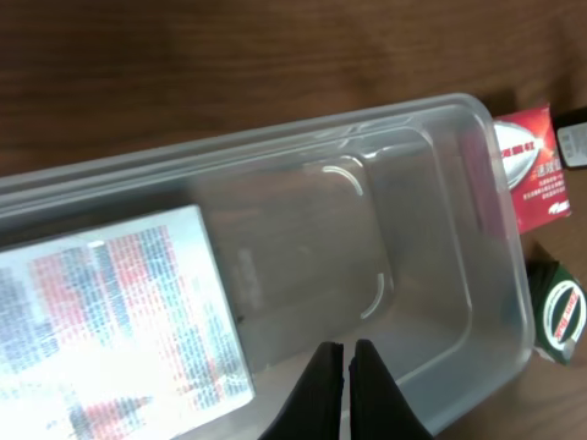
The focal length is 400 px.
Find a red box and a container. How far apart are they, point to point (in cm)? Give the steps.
Red box: pixel (524, 127), depth ≈ 28.2 cm
Container: pixel (352, 202), depth ≈ 25.7 cm
Gap across the image ≈ 13.5 cm
Depth gap = 28.2 - 25.7 = 2.5 cm
Total distance = sqrt(gap across the image^2 + depth gap^2) = sqrt(13.5^2 + 2.5^2) = 13.7 cm
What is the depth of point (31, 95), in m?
0.18
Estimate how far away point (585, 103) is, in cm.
37.6
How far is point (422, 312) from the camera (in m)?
0.25
